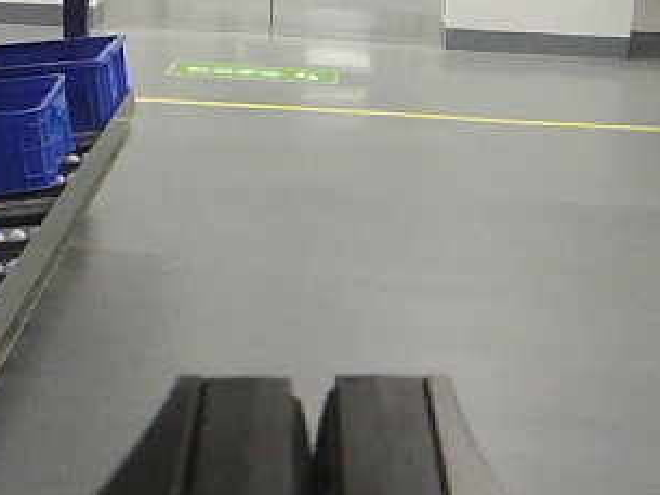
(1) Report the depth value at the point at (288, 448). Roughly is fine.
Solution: It's 0.1 m away.
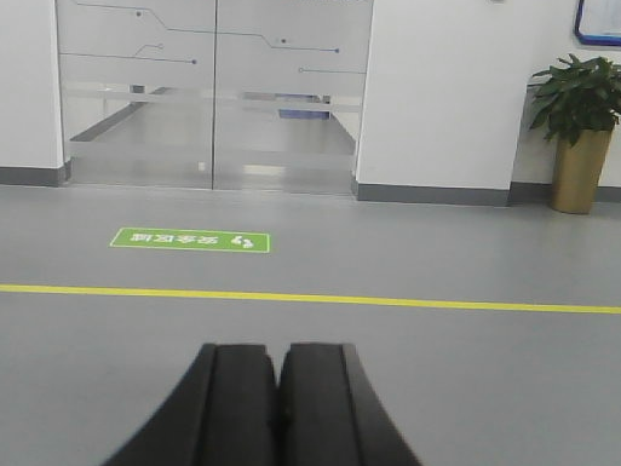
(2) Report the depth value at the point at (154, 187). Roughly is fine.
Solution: It's 3.7 m away.
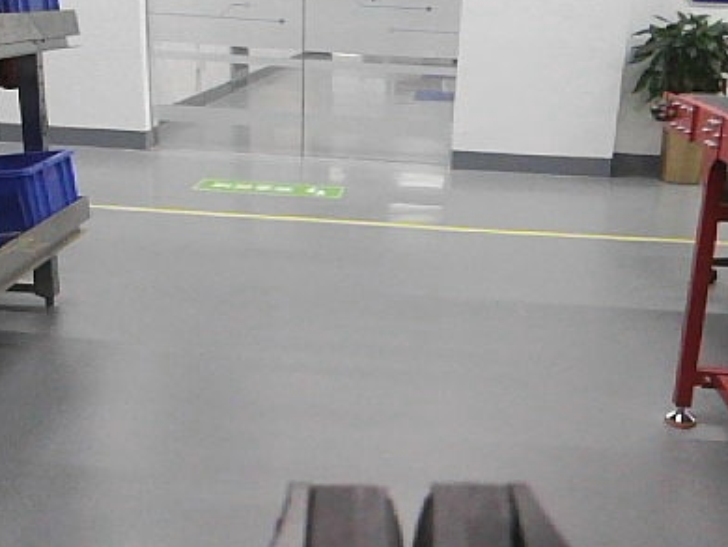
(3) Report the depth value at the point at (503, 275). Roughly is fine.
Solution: It's 3.5 m away.
